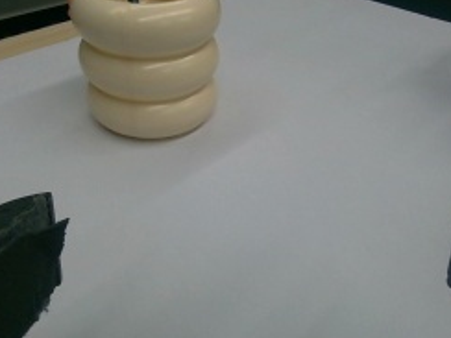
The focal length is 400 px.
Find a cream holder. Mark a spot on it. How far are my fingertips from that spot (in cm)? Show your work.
Where the fingertips would meet: at (252, 207), depth ~ 11.4 cm
Cream holder: at (148, 47), depth ~ 25.3 cm
Ahead = object depth - fingertip depth = 25.3 - 11.4 = 13.9 cm
Right of the fingertips ~ -5.3 cm
Down from the fingertips ~ -9.2 cm
Distance = sqrt(ahead**2 + right**2 + down**2) = sqrt(13.9**2 + (-5.3)**2 + (-9.2)**2) = 17.5 cm
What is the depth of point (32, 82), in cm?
36.5
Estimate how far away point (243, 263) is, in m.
0.230
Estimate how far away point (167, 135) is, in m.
0.299
